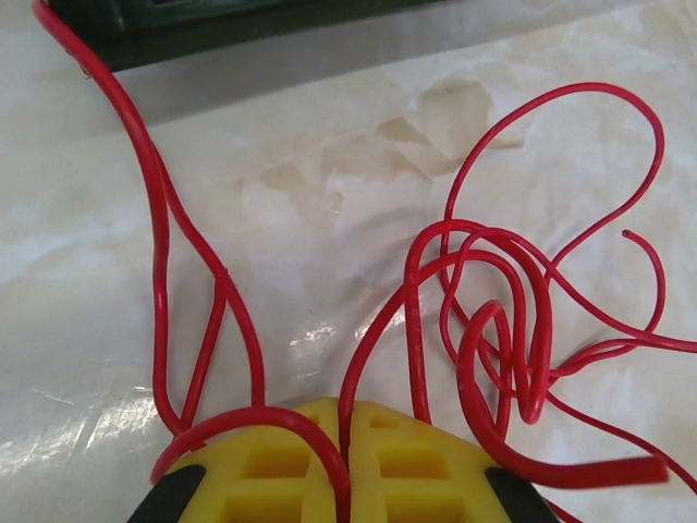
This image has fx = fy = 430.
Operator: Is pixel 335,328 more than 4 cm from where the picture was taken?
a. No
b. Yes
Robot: b.
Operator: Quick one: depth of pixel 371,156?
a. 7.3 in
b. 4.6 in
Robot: b.
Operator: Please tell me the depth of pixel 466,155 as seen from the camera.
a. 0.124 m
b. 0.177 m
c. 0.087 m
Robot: a.
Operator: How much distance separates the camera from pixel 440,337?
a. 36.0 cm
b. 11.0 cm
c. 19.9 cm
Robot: b.
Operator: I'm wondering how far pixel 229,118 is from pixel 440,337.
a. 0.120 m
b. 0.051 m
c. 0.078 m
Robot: c.
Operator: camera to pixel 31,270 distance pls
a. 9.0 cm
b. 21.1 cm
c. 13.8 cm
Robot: a.
